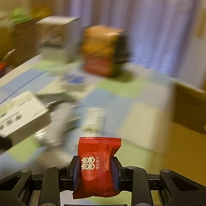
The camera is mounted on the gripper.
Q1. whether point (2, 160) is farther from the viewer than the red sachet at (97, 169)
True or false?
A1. True

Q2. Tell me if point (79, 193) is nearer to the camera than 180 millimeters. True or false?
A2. True

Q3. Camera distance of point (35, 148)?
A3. 33.7 centimeters

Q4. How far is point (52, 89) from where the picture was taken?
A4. 51.7 centimeters

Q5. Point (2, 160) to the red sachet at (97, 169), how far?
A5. 28.5 centimeters

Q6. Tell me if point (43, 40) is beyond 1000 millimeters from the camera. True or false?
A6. False

